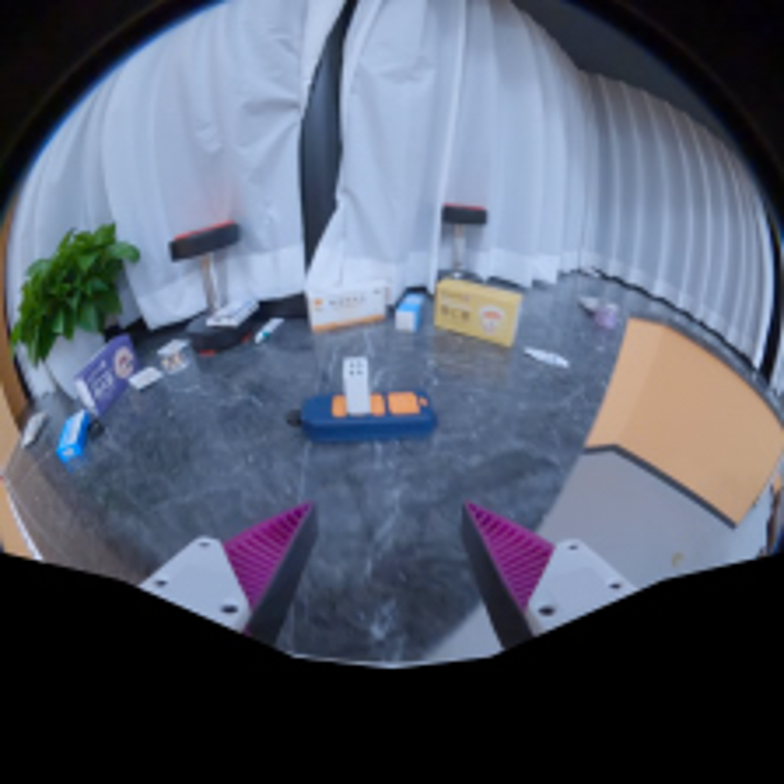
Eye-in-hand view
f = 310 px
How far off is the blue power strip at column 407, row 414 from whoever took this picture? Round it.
0.38 metres.
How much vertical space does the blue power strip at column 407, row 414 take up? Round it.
0.04 metres.
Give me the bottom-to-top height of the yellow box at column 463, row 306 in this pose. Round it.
0.10 metres.
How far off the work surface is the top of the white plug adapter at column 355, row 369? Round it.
0.09 metres.
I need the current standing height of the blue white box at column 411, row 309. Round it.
0.04 metres.
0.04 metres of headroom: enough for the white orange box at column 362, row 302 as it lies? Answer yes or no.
No.
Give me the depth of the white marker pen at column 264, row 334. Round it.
0.63 metres.
